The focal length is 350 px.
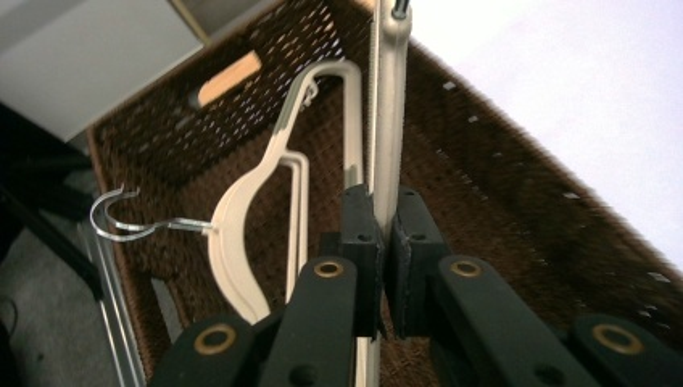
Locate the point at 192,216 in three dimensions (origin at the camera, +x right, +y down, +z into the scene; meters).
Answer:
(-0.161, 0.027, 0.379)

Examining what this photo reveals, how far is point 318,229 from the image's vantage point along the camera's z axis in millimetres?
335

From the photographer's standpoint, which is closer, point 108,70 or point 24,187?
point 24,187

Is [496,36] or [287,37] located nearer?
[287,37]

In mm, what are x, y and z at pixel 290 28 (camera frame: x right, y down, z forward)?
(-48, -159, 337)

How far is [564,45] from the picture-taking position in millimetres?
357

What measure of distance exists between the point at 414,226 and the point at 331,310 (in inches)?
1.36

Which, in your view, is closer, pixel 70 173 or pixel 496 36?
pixel 496 36

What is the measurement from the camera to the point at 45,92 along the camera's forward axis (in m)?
1.154

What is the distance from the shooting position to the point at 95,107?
1276 mm

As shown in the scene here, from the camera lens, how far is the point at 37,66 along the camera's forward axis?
1099mm

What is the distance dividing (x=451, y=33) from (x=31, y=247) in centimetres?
152.1

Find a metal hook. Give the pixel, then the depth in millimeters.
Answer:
(126, 226), 257 millimeters

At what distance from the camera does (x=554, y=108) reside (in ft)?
1.090

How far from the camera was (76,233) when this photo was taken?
3.885 feet

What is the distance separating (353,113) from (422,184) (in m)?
0.107

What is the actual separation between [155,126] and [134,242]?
0.414 ft

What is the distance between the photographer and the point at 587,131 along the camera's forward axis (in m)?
0.315
